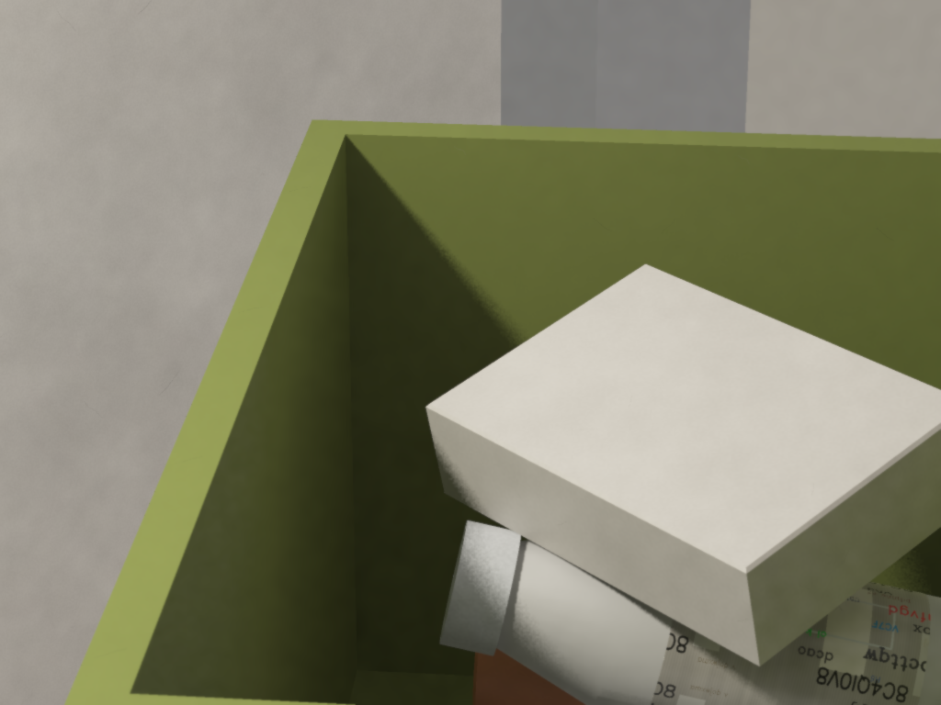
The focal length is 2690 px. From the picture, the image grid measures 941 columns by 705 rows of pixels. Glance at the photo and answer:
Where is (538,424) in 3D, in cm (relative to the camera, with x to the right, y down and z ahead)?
(1.6, 1.7, 62.4)

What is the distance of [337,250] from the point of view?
71.1 centimetres

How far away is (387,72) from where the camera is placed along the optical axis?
48.17 inches

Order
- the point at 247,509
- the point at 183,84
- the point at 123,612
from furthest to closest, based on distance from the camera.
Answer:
the point at 183,84 > the point at 247,509 > the point at 123,612

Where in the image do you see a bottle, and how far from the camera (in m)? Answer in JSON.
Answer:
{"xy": [671, 656], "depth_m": 0.617}

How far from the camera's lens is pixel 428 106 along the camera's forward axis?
124.8 centimetres

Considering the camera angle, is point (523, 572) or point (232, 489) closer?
point (232, 489)

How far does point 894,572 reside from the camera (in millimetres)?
758

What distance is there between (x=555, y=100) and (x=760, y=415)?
4.509ft

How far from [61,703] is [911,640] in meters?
0.66

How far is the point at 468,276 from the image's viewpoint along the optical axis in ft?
2.40

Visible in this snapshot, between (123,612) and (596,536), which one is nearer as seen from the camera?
(123,612)

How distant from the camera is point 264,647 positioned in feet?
2.01

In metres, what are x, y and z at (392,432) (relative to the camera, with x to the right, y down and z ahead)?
(-0.022, 0.023, 0.754)

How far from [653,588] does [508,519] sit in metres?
0.05

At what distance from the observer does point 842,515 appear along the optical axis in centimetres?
58.4

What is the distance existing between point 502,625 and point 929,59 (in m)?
2.62

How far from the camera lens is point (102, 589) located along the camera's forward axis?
1.21 metres
